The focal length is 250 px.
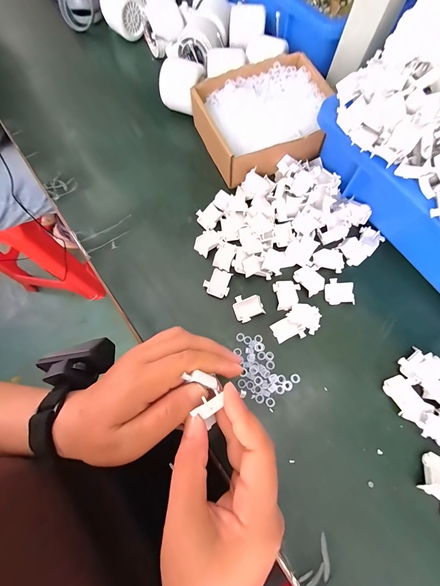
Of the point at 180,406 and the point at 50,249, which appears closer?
the point at 180,406

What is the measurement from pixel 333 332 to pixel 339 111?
231 mm

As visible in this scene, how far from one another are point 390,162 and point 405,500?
313 mm

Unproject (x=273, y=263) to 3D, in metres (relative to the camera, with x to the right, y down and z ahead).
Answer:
(0.064, -0.035, 0.295)

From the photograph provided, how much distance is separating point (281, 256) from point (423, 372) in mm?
189

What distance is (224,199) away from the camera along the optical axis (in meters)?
0.316

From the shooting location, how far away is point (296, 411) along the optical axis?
9.77 inches

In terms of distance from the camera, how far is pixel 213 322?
0.282 meters

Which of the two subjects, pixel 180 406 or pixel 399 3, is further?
pixel 399 3

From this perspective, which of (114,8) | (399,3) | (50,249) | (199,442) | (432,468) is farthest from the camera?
(50,249)

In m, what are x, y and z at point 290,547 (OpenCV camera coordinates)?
(0.061, 0.221, 0.216)

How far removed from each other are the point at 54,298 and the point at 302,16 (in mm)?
1371

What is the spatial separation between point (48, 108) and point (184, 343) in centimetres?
83.8

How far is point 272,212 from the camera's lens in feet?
0.978

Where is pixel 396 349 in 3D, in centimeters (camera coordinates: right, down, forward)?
(18.8, 6.0, 26.6)

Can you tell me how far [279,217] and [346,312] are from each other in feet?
0.455

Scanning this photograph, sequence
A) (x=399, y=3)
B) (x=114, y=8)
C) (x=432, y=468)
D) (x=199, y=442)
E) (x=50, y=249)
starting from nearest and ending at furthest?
(x=199, y=442) < (x=432, y=468) < (x=399, y=3) < (x=114, y=8) < (x=50, y=249)

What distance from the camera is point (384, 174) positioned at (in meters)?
0.249

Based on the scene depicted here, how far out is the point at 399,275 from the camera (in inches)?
11.66

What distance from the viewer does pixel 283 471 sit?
234 millimetres

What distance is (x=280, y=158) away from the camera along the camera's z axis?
0.318 metres

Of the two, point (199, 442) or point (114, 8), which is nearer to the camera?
point (199, 442)

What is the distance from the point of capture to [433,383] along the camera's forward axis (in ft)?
0.828
